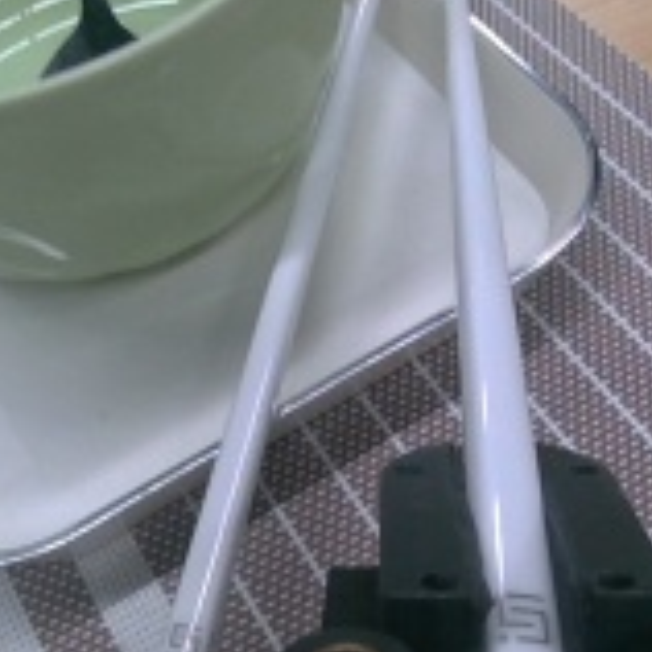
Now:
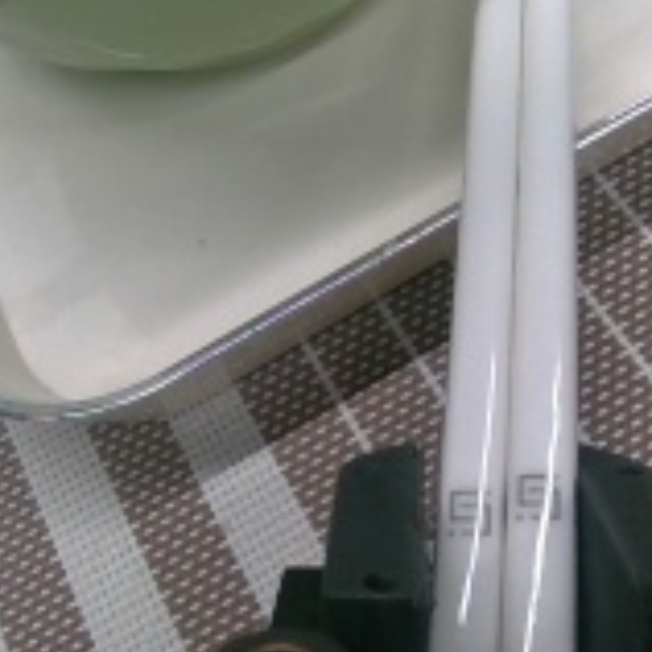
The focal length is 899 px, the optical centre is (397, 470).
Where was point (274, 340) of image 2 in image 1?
[168, 492]
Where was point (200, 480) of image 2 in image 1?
[100, 609]
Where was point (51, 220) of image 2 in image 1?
out of view
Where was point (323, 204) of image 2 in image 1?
[202, 383]
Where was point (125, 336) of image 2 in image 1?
[39, 491]
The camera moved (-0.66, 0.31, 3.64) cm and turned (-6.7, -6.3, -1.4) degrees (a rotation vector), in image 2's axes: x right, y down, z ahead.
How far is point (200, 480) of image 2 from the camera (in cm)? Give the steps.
Same point in image 1: (100, 609)
Lens distortion: small
Without the rotation = (100, 609) rotated by (6.7, 6.3, 1.4) degrees = (207, 494)
Disparity in y = 494 − 480 = 14 px
Pixels from centre = 494 − 470 = 24 px
Depth = (focal length × move down − pixels from centre × move ahead) ÷ disparity = (899 × 0.31 − 24 × 3.64) ÷ 14 = (278.69 − 87.36) ÷ 14 = 191.33 ÷ 14 = 13.7 cm
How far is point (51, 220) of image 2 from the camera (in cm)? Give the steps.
Same point in image 1: out of view, so can't triangulate
Depth by eye ≈ 14.7 cm
